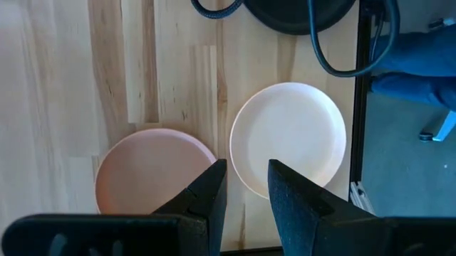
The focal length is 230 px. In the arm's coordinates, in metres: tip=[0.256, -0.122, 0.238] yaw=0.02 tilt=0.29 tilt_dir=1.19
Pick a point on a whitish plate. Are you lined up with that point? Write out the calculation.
Whitish plate: pixel (289, 139)
Where the gripper would land: (218, 129)
Offset right in the image ≈ 0.117 m
Offset up in the image ≈ -0.016 m
Image right, in the arm's axes = (cos(yaw), sin(yaw)) = (cos(0.02), sin(0.02)) = (1.000, 0.020)
Image up, in the arm's axes = (-sin(yaw), cos(yaw)) = (-0.020, 1.000)
Move = offset right · image right + offset up · image up = 0.117 · (1.000, 0.020) + (-0.016) · (-0.020, 1.000) = (0.117, -0.014) m
Goal = tip + move = (0.256, -0.122) + (0.117, -0.014) = (0.373, -0.136) m
Length of the move = √(0.117² + (-0.014)²) = 0.118 m
Lined up (within 0.02 m)? 0.118 ≥ 0.02, so no
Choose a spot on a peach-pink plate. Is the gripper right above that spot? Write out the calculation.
Peach-pink plate: pixel (142, 171)
Where the gripper would land: (218, 129)
Offset right in the image ≈ -0.115 m
Offset up in the image ≈ -0.062 m
Image right, in the arm's axes = (cos(yaw), sin(yaw)) = (cos(0.02), sin(0.02)) = (1.000, 0.020)
Image up, in the arm's axes = (-sin(yaw), cos(yaw)) = (-0.020, 1.000)
Move = offset right · image right + offset up · image up = -0.115 · (1.000, 0.020) + (-0.062) · (-0.020, 1.000) = (-0.114, -0.064) m
Goal = tip + move = (0.256, -0.122) + (-0.114, -0.064) = (0.142, -0.186) m
Length of the move = √((-0.114)² + (-0.064)²) = 0.131 m
Lined up (within 0.02 m)? 0.131 ≥ 0.02, so no
